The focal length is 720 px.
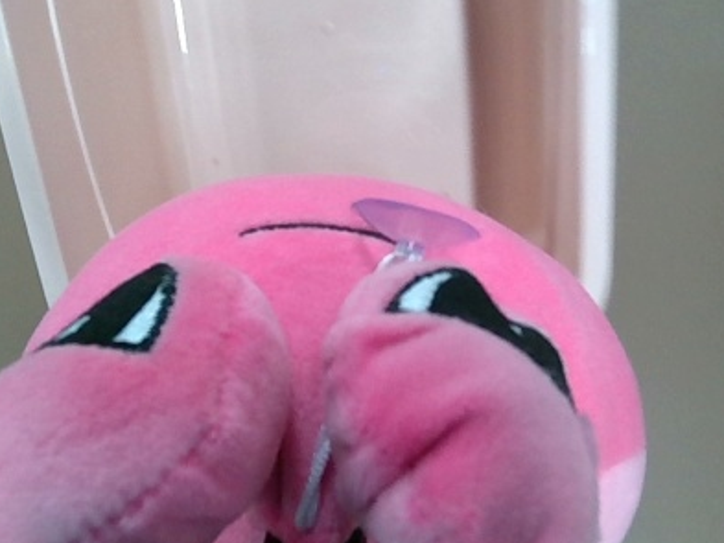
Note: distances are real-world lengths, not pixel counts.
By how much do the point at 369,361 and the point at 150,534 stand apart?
40 millimetres

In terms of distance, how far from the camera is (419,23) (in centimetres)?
39.2

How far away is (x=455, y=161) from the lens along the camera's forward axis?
41.3cm

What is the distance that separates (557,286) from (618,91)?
0.854 feet

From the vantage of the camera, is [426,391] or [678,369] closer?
[426,391]

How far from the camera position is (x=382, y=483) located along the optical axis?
0.10 meters

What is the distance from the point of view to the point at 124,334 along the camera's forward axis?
4.31 inches

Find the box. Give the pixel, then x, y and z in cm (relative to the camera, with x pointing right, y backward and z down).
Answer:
(314, 15), at (-2.6, -39.3, -14.0)

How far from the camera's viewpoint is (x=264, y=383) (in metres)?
0.11

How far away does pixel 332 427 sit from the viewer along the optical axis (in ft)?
0.37

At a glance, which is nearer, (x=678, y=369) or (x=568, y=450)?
(x=568, y=450)

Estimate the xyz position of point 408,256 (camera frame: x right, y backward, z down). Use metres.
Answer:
(0.010, -0.149, -0.003)

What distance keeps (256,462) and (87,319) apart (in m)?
0.04

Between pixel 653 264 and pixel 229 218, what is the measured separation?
332 mm

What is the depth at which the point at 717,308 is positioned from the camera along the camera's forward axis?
0.43m

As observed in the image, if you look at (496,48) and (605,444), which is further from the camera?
(496,48)

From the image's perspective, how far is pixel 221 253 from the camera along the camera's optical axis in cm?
15.2

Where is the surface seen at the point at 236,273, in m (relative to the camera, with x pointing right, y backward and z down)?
(-0.022, -0.128, 0.000)

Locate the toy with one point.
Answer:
[314, 348]
